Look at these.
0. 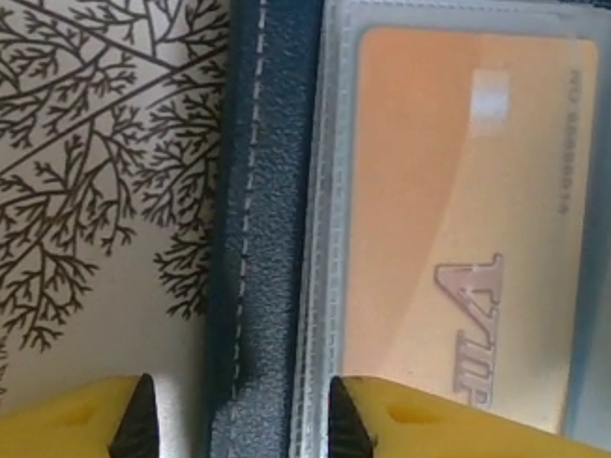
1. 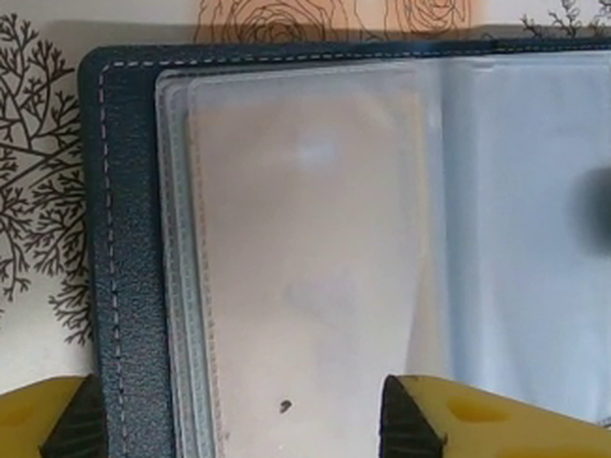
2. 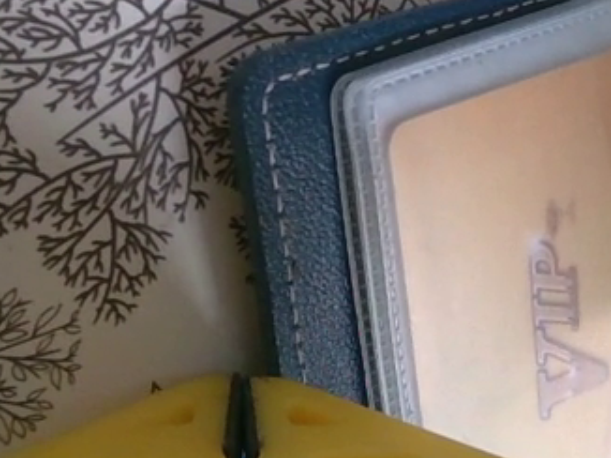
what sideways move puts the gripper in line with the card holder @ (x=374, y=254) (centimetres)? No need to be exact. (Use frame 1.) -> Right 3 centimetres.
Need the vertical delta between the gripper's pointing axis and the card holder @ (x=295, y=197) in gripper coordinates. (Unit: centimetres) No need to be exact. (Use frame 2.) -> Up 3 centimetres.
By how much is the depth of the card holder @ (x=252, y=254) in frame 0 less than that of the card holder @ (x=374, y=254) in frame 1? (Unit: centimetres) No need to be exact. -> 5 centimetres.
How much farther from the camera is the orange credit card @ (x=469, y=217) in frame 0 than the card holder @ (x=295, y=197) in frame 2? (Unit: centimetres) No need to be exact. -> 3 centimetres.
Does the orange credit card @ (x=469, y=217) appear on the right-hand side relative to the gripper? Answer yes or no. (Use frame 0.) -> Yes.
